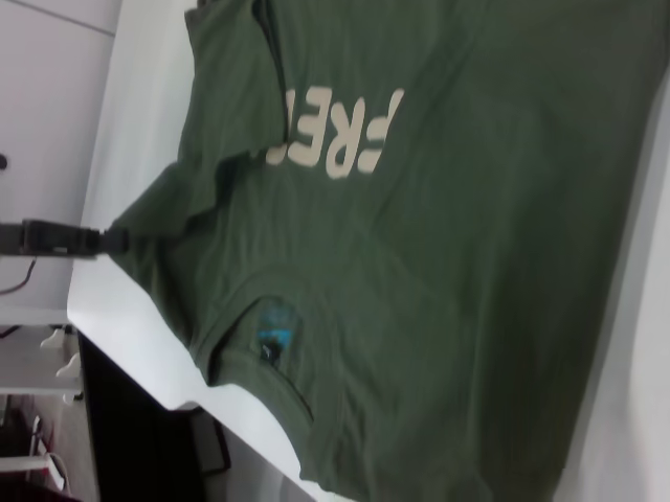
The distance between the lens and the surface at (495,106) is 30 cm.
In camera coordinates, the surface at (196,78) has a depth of 57 cm.
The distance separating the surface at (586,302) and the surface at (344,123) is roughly 21 cm.
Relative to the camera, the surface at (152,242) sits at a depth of 57 cm.
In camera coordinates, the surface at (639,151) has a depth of 25 cm.
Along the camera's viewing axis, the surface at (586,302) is 25 cm out.
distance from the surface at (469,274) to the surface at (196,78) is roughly 37 cm
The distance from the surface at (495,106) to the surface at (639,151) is 8 cm.
